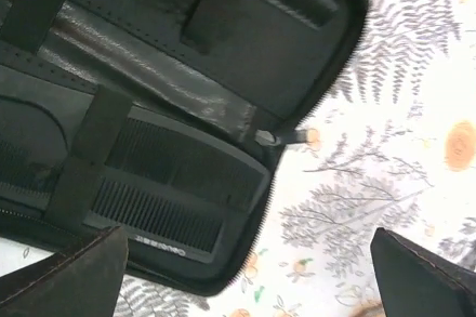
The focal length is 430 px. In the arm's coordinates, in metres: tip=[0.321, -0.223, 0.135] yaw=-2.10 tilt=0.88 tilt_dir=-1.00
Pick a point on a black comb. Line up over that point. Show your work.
Black comb: at (154, 199)
Where the gripper would land: (161, 197)
Offset right in the picture ≈ -0.004 m
Offset up in the picture ≈ 0.000 m
Picture right, in the arm's axes = (cos(yaw), sin(yaw)) = (cos(-2.10), sin(-2.10)) = (-0.505, -0.863)
Picture up, in the arm's axes = (-sin(yaw), cos(yaw)) = (0.863, -0.505)
Move = offset right × picture right + offset up × picture up = -0.004 × (-0.505, -0.863) + 0.000 × (0.863, -0.505) = (0.002, 0.003) m
Goal = tip + move = (0.321, -0.223) + (0.002, 0.003) = (0.323, -0.220) m
Distance to move = √(0.002² + 0.003²) = 0.004 m
Lined up before moving (within 0.02 m)? 0.004 < 0.02, so yes
